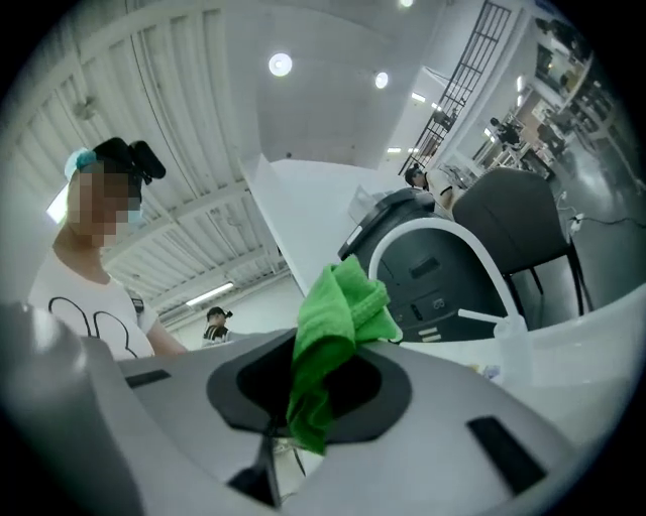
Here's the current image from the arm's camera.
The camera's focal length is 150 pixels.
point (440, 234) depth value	1.6 feet
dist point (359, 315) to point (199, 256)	10.4 feet
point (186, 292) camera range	8.7 feet
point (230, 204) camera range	6.3 feet
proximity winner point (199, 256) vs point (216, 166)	point (216, 166)
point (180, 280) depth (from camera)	8.4 feet
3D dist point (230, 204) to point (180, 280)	7.1 feet
